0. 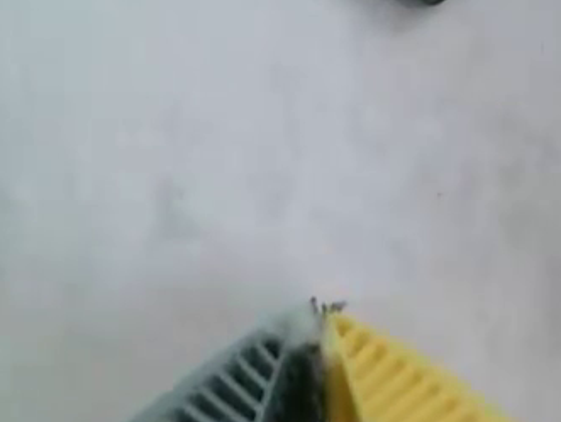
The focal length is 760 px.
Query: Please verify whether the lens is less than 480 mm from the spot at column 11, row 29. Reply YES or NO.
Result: YES
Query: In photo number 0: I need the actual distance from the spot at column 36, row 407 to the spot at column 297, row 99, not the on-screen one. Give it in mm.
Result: approximately 92 mm
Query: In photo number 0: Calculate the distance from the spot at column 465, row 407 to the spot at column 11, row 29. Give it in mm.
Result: approximately 166 mm
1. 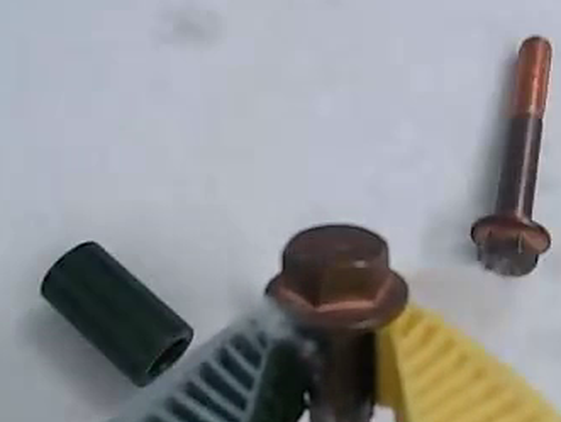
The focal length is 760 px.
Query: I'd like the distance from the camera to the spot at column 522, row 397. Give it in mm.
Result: approximately 99 mm
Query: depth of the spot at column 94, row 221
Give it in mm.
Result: approximately 219 mm
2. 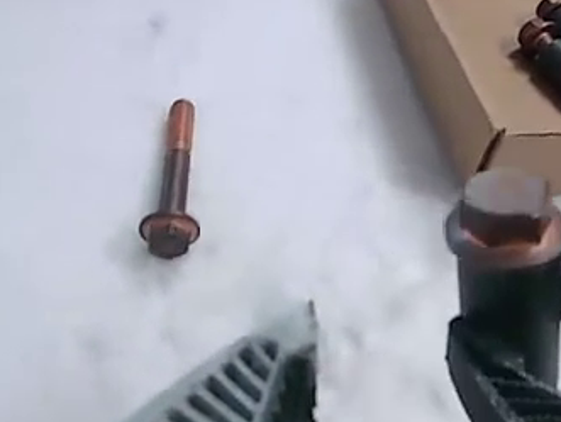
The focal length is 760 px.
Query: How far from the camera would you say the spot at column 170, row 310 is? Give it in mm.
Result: approximately 274 mm
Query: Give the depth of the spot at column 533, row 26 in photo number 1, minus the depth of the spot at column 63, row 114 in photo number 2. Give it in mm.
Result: -84 mm
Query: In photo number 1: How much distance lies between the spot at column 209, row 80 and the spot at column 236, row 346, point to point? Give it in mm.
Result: approximately 137 mm
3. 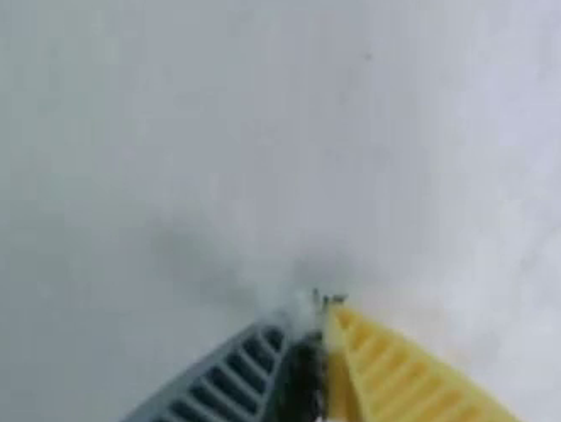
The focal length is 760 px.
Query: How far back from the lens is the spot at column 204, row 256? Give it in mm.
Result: approximately 130 mm
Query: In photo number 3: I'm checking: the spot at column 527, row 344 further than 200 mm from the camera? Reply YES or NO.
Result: NO
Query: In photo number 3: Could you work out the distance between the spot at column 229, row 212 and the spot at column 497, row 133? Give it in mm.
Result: approximately 46 mm
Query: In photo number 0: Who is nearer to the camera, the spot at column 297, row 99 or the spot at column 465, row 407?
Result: the spot at column 465, row 407
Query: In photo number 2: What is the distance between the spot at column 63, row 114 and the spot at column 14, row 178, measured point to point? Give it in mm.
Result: approximately 36 mm
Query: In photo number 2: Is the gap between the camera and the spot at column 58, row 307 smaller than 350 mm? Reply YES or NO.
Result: YES
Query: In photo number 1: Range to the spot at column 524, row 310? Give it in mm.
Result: approximately 202 mm
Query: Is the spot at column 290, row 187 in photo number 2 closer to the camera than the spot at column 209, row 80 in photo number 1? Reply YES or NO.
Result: NO
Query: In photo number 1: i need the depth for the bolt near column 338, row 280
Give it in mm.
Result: approximately 112 mm
